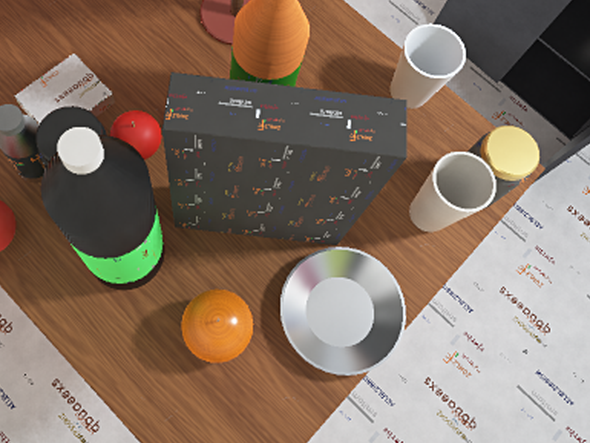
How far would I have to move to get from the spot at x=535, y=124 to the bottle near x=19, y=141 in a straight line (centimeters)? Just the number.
161.8

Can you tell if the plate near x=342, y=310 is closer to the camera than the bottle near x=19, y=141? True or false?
False

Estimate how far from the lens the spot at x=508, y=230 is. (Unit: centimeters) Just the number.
180.8

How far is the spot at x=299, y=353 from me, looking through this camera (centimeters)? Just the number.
71.0

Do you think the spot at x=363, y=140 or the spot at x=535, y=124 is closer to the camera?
spot at x=363, y=140

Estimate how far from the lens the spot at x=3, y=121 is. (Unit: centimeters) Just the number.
62.4

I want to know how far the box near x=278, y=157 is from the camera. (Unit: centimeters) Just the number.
52.7

